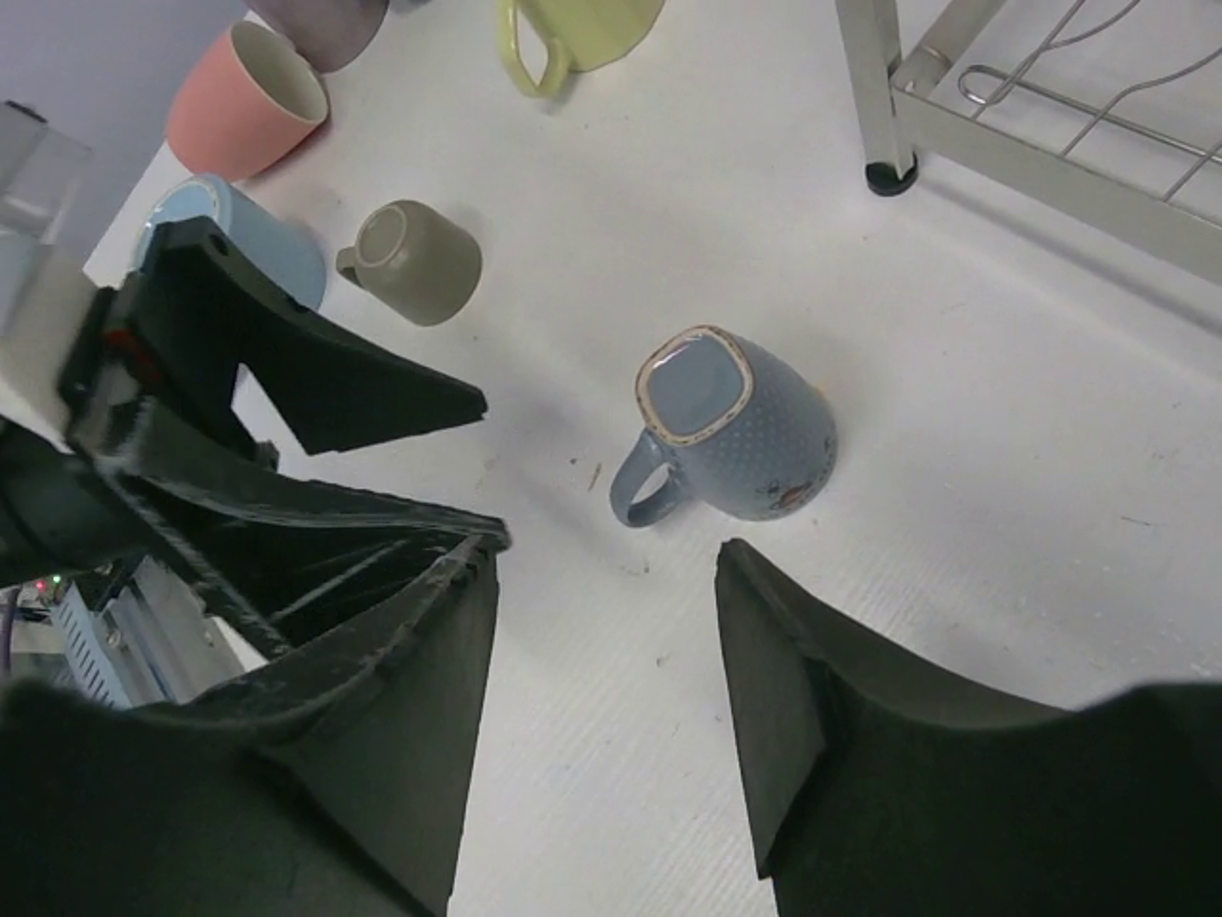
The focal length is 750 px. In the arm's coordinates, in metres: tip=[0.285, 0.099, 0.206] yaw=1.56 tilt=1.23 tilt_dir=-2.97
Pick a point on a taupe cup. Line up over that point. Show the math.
Taupe cup: pixel (413, 258)
Spot straight below the gripper: (818, 629)
Gap right in the image ≈ -0.199 m
Gap up in the image ≈ 0.210 m
Image right, in the arm's axes = (cos(yaw), sin(yaw)) = (cos(1.56), sin(1.56)) = (0.011, 1.000)
Image up, in the arm's axes = (-sin(yaw), cos(yaw)) = (-1.000, 0.011)
Move = gap right × image right + gap up × image up = -0.199 × (0.011, 1.000) + 0.210 × (-1.000, 0.011) = (-0.212, -0.197) m
New position = tip + move = (0.285, 0.099) + (-0.212, -0.197) = (0.073, -0.098) m
Distance to move = √((-0.212)² + (-0.197)²) = 0.289 m
Lined up already (within 0.02 m)? 0.289 ≥ 0.02, so no
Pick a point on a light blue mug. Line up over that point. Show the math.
Light blue mug: pixel (739, 430)
Spot straight below the gripper: (818, 629)
Gap right in the image ≈ -0.005 m
Gap up in the image ≈ 0.063 m
Image right, in the arm's axes = (cos(yaw), sin(yaw)) = (cos(1.56), sin(1.56)) = (0.011, 1.000)
Image up, in the arm's axes = (-sin(yaw), cos(yaw)) = (-1.000, 0.011)
Move = gap right × image right + gap up × image up = -0.005 × (0.011, 1.000) + 0.063 × (-1.000, 0.011) = (-0.063, -0.004) m
New position = tip + move = (0.285, 0.099) + (-0.063, -0.004) = (0.222, 0.095) m
Distance to move = √((-0.063)² + (-0.004)²) = 0.063 m
Lined up already (within 0.02 m)? 0.063 ≥ 0.02, so no
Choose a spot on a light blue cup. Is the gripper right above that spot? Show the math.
Light blue cup: pixel (277, 247)
Spot straight below the gripper: (818, 629)
Gap right in the image ≈ -0.324 m
Gap up in the image ≈ 0.258 m
Image right, in the arm's axes = (cos(yaw), sin(yaw)) = (cos(1.56), sin(1.56)) = (0.011, 1.000)
Image up, in the arm's axes = (-sin(yaw), cos(yaw)) = (-1.000, 0.011)
Move = gap right × image right + gap up × image up = -0.324 × (0.011, 1.000) + 0.258 × (-1.000, 0.011) = (-0.262, -0.321) m
New position = tip + move = (0.285, 0.099) + (-0.262, -0.321) = (0.023, -0.222) m
Distance to move = √((-0.262)² + (-0.321)²) = 0.414 m
Lined up (within 0.02 m)? 0.414 ≥ 0.02, so no
